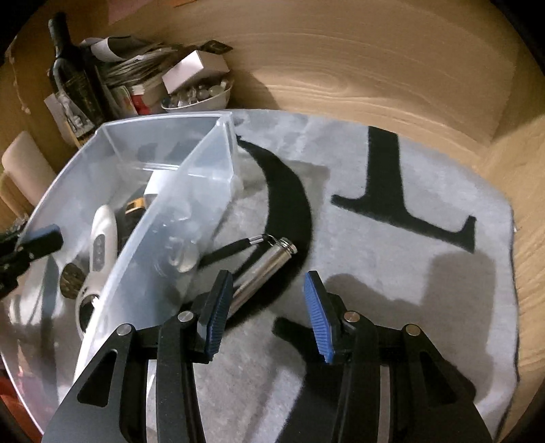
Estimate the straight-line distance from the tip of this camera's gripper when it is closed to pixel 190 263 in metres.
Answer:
0.055

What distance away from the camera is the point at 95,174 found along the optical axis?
165 millimetres

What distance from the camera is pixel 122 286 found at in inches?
2.83

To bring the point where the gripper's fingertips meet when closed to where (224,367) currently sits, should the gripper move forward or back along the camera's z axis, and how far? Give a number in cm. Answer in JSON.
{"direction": "back", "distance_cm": 2.1}

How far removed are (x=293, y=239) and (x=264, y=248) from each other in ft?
0.075

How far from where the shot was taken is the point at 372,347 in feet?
0.192

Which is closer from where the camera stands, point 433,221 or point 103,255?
point 103,255

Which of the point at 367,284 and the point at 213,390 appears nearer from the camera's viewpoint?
the point at 213,390

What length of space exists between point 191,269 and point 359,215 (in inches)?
5.46

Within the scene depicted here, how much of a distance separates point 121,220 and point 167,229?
0.328 feet

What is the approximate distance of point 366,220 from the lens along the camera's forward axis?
161 millimetres

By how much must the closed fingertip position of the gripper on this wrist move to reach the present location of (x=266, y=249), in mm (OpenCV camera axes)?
(-1, -20, 24)

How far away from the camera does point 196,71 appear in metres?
0.207

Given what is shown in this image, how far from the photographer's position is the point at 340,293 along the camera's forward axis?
13.2 centimetres

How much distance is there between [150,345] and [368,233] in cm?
16.2

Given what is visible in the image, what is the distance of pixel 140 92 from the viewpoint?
21.6cm

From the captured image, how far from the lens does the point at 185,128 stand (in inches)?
5.62

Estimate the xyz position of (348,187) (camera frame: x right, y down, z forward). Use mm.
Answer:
(75, -36, 181)

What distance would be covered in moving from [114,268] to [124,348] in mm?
33

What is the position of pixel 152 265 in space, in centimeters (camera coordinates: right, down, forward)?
(-5.8, 2.0, 9.4)

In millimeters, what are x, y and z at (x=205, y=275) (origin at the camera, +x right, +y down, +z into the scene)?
(-44, 35, 145)

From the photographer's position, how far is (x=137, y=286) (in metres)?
0.083

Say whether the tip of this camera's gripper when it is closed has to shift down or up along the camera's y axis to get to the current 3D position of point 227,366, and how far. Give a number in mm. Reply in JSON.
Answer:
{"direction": "down", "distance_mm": 51}

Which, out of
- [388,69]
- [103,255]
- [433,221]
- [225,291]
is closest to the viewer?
[225,291]

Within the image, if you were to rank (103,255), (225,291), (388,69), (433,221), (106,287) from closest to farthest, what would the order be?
(106,287) < (225,291) < (103,255) < (433,221) < (388,69)

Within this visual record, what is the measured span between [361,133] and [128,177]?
0.286 meters

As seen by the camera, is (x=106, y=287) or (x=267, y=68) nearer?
(x=106, y=287)
